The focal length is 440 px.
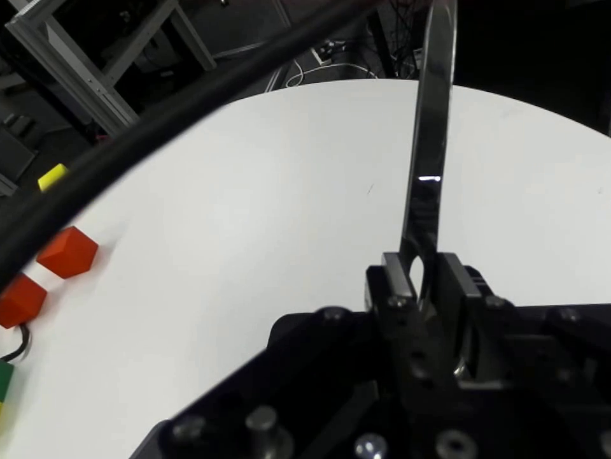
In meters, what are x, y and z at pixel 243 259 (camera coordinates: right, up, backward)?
(-0.074, -0.037, -0.536)

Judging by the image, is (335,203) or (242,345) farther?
(335,203)

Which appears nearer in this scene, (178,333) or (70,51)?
(178,333)

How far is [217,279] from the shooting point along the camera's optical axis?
533mm

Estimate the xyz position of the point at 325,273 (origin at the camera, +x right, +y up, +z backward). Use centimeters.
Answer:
(2.3, -4.7, -47.2)

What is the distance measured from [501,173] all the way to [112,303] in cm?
50.5

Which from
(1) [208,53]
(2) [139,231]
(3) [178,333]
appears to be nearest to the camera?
(3) [178,333]

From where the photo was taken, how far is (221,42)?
2902 millimetres

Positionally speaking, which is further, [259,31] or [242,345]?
[259,31]

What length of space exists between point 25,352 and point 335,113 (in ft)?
1.744

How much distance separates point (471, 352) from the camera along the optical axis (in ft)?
0.393

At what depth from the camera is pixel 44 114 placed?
3106mm

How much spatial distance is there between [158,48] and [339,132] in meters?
2.758

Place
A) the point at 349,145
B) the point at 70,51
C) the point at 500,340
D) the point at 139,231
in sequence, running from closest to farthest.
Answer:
the point at 500,340, the point at 349,145, the point at 139,231, the point at 70,51

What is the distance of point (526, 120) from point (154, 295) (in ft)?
1.622

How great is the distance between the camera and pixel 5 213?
8.487 ft

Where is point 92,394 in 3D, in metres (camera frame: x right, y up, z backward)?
(-0.236, -0.184, -0.505)

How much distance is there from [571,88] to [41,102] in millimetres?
3199

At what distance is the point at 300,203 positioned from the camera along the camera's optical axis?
1.825 ft

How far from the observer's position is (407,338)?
0.331ft

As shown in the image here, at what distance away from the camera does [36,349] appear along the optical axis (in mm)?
595

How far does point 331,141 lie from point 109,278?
362mm

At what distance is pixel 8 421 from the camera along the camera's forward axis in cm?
53.3
